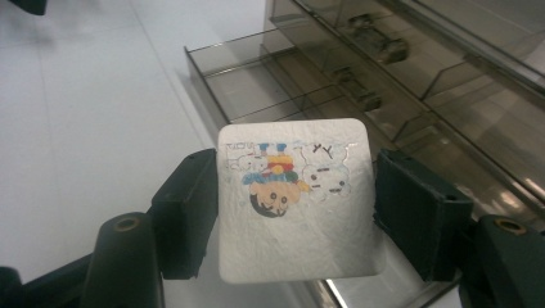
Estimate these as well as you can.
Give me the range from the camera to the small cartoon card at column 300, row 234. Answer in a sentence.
Along the camera's viewing axis, the small cartoon card at column 300, row 234 is 0.083 m out.
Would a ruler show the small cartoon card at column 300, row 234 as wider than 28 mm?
yes
